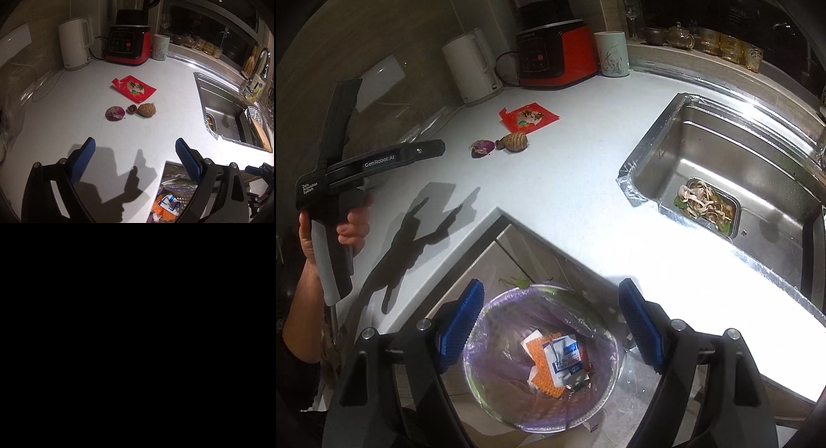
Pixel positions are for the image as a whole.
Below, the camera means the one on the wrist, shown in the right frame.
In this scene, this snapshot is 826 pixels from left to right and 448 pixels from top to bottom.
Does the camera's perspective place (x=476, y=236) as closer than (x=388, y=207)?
Yes

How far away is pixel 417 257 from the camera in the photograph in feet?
0.863

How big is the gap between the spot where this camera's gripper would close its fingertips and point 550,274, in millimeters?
323

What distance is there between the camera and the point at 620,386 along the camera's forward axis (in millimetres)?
722

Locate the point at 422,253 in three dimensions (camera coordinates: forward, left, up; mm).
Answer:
(265, 185, -39)

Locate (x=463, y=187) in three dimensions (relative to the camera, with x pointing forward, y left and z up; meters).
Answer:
(0.323, 0.141, 0.065)

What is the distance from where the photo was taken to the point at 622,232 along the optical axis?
210mm

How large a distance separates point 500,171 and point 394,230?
0.234m

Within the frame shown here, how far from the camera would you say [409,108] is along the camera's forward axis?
51.4 centimetres

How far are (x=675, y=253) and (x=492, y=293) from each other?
312 mm

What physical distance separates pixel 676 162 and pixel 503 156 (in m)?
0.441

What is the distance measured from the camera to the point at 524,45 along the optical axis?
417mm

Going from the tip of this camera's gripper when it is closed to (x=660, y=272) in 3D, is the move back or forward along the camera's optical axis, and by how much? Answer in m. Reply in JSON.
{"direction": "forward", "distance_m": 0.047}

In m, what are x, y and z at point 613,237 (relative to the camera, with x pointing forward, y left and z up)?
(0.210, -0.065, -0.011)

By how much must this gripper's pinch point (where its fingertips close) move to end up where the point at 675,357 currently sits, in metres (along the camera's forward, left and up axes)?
(-0.076, -0.042, -0.008)

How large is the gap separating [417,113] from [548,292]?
71.0 cm

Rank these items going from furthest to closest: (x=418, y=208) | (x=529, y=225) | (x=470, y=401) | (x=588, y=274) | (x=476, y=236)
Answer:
(x=470, y=401), (x=418, y=208), (x=476, y=236), (x=529, y=225), (x=588, y=274)

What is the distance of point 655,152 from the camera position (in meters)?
0.290

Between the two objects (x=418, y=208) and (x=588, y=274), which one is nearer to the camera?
(x=588, y=274)

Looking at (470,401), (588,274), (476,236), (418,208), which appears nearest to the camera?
(588,274)

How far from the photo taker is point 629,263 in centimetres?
19.0

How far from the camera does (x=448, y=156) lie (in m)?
0.411

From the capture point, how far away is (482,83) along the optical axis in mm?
532

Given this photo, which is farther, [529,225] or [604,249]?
[529,225]

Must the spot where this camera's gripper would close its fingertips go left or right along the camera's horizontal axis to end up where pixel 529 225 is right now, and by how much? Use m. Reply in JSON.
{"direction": "left", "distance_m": 0.026}

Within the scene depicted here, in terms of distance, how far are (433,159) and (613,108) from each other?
1.346 ft

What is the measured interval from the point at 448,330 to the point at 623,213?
0.660 ft
